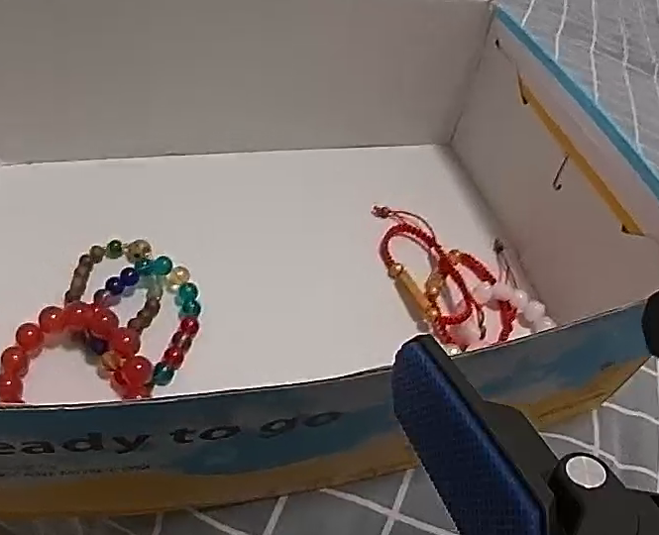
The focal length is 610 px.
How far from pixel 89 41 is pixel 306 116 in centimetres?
14.9

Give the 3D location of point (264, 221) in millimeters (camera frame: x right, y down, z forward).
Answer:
(-38, -27, 356)

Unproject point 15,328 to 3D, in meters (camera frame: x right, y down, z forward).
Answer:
(-0.151, 0.033, 0.270)

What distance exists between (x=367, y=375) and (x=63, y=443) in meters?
0.088

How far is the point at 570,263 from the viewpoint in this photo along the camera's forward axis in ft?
1.114

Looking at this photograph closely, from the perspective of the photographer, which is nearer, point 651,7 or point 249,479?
point 249,479

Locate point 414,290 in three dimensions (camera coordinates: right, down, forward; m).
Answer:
(0.048, 0.013, 0.338)

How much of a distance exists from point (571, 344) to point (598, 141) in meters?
0.140

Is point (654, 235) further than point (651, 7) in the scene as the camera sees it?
No

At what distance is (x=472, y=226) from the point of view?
395 millimetres

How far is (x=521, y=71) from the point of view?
1.164 ft

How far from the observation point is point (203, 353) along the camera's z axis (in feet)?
0.953

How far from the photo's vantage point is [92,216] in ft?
1.075

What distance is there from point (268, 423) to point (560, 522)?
11.5 centimetres

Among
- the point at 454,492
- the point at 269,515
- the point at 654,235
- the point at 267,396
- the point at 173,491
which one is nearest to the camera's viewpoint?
the point at 454,492

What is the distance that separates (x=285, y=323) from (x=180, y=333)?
0.056 meters

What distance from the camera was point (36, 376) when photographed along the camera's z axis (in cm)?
25.8

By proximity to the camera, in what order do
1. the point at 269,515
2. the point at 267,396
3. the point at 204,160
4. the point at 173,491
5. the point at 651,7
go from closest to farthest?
the point at 267,396 < the point at 173,491 < the point at 269,515 < the point at 204,160 < the point at 651,7

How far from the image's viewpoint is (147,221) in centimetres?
33.5

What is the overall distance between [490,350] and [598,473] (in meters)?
0.105

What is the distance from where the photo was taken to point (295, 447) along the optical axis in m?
0.204

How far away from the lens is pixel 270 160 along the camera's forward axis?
0.393 metres

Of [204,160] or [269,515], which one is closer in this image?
[269,515]
